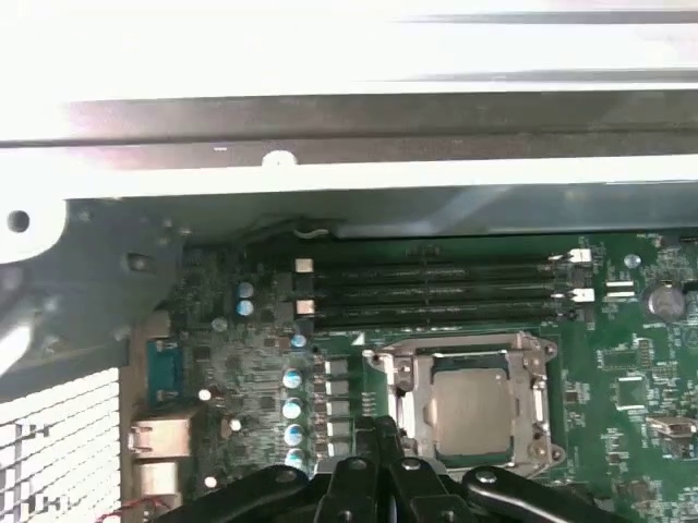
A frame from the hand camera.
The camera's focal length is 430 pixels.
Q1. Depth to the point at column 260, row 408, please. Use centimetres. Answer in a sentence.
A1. The estimated depth of the point at column 260, row 408 from the camera is 22.4 centimetres.

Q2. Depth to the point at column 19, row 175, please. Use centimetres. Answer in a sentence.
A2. The estimated depth of the point at column 19, row 175 from the camera is 8.1 centimetres.

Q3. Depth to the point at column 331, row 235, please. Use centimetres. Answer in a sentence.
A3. The estimated depth of the point at column 331, row 235 from the camera is 23.1 centimetres.

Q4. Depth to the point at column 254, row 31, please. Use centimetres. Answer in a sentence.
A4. The estimated depth of the point at column 254, row 31 from the camera is 25.9 centimetres.

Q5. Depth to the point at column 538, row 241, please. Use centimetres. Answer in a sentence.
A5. The estimated depth of the point at column 538, row 241 from the camera is 23.7 centimetres.

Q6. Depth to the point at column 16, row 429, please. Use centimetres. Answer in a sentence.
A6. The estimated depth of the point at column 16, row 429 from the camera is 12.6 centimetres.

